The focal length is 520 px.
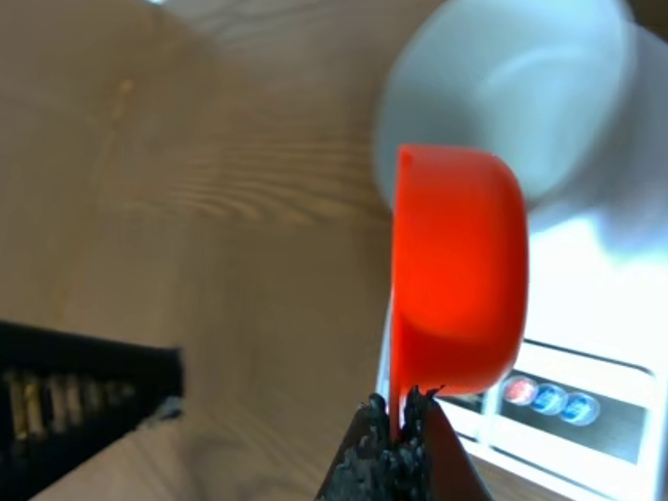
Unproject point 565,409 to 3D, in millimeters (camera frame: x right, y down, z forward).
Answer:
(101, 69, 214)

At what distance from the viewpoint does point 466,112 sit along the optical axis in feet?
0.88

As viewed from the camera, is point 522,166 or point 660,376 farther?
point 522,166

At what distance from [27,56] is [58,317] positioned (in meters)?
0.40

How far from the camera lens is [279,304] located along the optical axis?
16.65 inches

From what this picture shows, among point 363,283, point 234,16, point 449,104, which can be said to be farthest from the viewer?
point 234,16

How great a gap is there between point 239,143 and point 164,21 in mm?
418

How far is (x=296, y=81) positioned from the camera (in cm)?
49.4

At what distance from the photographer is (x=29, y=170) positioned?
32.31 inches

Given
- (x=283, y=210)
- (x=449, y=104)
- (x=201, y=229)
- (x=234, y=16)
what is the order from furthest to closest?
(x=234, y=16) → (x=201, y=229) → (x=283, y=210) → (x=449, y=104)

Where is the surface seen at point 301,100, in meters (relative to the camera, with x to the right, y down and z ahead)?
(-0.028, -0.136, 0.477)

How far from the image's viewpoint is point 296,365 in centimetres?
38.8

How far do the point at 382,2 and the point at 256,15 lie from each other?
223 millimetres

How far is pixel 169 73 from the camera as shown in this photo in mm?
762

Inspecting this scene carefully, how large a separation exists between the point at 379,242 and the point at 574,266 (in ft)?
0.53

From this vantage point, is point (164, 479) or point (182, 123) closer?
point (164, 479)

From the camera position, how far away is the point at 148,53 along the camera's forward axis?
859 millimetres

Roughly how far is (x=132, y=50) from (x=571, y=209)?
88.0cm

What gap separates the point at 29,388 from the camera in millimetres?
148

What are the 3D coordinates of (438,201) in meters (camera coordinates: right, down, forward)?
(0.021, -0.010, 0.104)

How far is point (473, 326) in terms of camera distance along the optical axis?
9.9cm

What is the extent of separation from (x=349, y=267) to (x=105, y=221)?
0.55m

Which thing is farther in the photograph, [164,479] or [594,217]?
[164,479]
